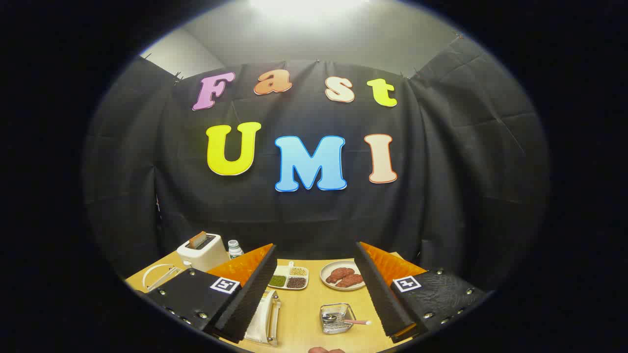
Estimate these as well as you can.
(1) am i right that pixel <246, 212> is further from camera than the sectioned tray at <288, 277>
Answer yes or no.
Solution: yes
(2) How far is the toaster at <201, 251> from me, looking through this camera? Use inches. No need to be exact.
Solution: 14 in or so.
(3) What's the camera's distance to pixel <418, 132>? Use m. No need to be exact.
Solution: Approximately 0.75 m.
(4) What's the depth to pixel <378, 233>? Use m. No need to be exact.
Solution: That's 0.76 m.
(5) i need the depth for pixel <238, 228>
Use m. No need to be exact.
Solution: 0.69 m or so.
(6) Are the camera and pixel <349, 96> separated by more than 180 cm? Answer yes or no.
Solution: no
